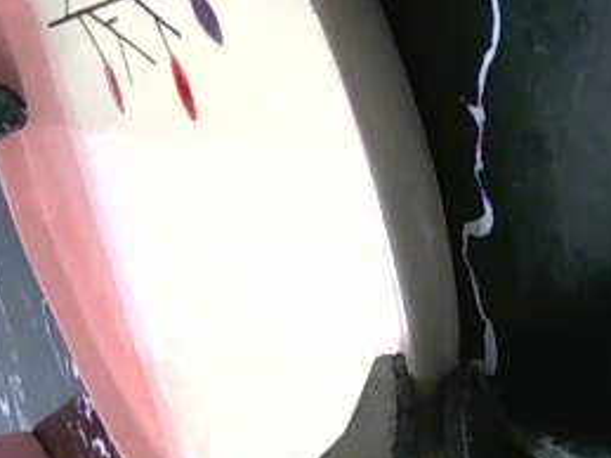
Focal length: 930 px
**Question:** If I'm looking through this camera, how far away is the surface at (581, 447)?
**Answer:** ~130 mm

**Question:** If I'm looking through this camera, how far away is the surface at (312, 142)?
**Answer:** ~161 mm

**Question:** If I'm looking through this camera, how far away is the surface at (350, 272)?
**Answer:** ~162 mm

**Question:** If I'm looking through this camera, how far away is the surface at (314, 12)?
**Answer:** ~127 mm

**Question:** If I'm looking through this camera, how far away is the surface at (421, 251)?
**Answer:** ~134 mm

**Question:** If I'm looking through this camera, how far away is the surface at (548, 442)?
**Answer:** ~137 mm

